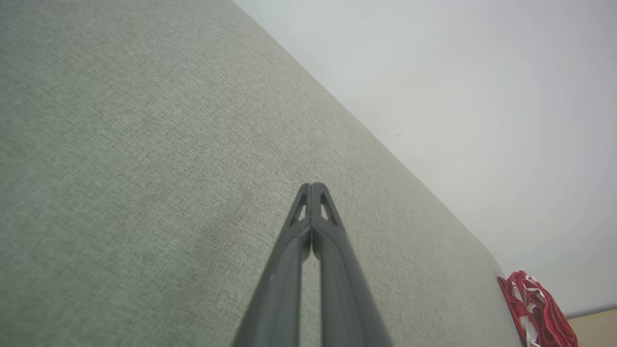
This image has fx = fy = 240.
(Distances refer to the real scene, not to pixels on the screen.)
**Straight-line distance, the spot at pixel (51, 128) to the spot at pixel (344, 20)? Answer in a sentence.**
The segment joining the spot at pixel (51, 128) and the spot at pixel (344, 20) has a length of 561 millimetres.

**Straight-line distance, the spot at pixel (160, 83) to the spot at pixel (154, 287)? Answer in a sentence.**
The segment joining the spot at pixel (160, 83) and the spot at pixel (154, 287) has a length of 149 millimetres.

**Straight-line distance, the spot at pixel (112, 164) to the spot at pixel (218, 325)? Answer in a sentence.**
The segment joining the spot at pixel (112, 164) and the spot at pixel (218, 325) has a length of 112 millimetres.

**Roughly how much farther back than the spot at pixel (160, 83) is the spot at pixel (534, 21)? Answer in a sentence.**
Depth-wise, the spot at pixel (534, 21) exceeds the spot at pixel (160, 83) by 263 millimetres.

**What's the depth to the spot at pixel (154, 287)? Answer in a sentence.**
The spot at pixel (154, 287) sits 122 millimetres from the camera.

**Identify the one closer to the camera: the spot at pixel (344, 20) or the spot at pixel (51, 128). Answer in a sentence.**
Measured from the camera, the closer of the spot at pixel (344, 20) and the spot at pixel (51, 128) is the spot at pixel (51, 128).

